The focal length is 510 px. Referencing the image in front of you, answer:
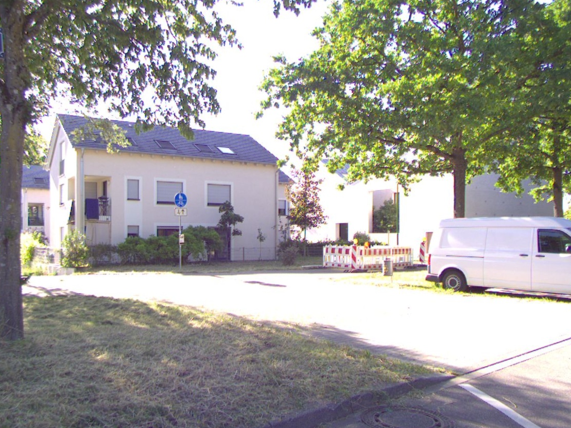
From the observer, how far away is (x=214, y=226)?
31848mm

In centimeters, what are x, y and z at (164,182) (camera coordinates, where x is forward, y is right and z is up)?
(3311, -797, 199)

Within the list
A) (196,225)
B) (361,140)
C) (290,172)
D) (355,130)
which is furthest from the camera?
(290,172)

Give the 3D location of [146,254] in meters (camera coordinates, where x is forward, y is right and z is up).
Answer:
(29.04, -8.11, -2.29)

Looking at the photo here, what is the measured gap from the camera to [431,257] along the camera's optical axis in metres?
15.6

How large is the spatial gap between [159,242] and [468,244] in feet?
63.9

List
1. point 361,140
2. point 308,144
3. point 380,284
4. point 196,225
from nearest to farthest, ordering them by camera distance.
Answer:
1. point 380,284
2. point 361,140
3. point 308,144
4. point 196,225

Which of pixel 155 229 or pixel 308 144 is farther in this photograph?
pixel 155 229

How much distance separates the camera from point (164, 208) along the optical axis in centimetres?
3285

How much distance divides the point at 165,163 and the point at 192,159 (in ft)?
6.75

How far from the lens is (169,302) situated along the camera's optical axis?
11.1 metres

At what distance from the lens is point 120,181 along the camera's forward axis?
3123cm

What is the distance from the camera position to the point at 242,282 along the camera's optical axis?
16004 mm

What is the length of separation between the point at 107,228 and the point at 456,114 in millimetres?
22663

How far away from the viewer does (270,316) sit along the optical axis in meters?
9.55

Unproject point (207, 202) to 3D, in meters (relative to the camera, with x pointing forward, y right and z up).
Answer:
(34.69, -5.34, 0.73)

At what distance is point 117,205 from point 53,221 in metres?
8.33

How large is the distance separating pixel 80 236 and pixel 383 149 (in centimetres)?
1799

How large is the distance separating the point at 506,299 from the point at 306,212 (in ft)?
93.6

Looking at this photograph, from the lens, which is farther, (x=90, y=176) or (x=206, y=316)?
(x=90, y=176)

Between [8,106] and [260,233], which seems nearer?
[8,106]

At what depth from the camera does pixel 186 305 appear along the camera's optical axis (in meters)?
10.7

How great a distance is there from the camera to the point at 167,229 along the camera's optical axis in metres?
33.1
